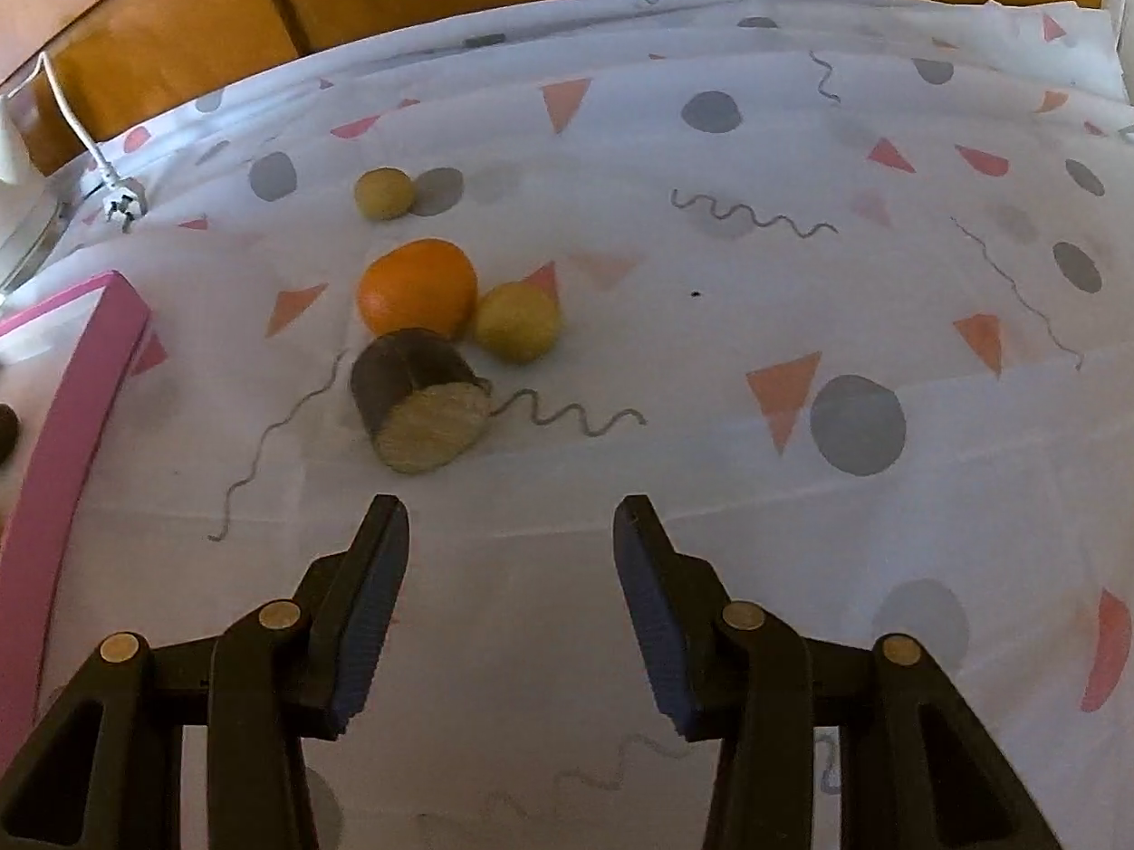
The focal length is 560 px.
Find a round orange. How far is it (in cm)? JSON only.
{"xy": [418, 285], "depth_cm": 17.3}
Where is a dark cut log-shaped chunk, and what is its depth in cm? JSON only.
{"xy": [421, 409], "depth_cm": 14.5}
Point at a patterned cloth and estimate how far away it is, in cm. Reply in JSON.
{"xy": [793, 543], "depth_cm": 12.3}
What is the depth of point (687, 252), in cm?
19.4
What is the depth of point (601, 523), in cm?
14.0
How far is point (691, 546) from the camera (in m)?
0.130
